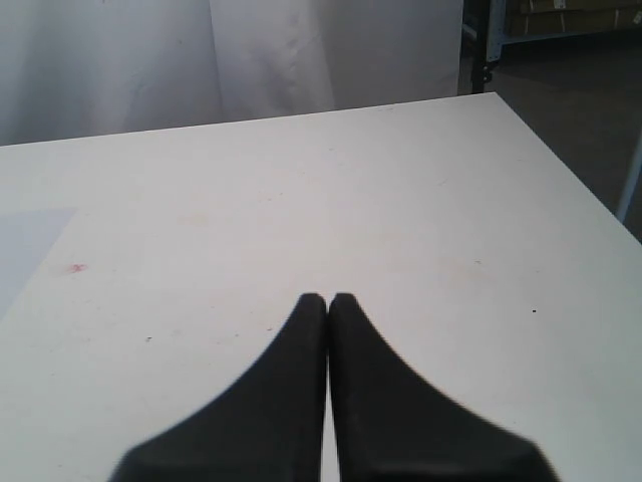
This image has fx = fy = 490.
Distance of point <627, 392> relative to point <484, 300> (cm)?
10.3cm
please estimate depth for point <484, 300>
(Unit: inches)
14.5in
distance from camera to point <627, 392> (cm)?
29.8cm
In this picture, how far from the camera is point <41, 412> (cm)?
32.0cm
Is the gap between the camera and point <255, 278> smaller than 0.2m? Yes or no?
no
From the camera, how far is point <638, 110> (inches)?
88.1in
